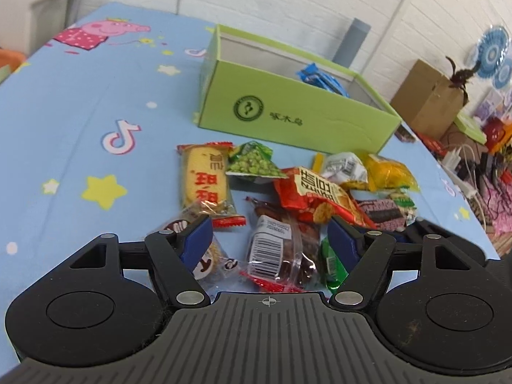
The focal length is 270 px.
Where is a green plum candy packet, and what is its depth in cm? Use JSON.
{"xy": [249, 160], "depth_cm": 25.5}
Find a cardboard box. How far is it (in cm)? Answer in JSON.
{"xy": [253, 93], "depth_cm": 30.2}
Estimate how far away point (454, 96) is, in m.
0.869
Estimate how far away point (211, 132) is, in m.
0.322
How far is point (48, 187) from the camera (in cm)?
17.2
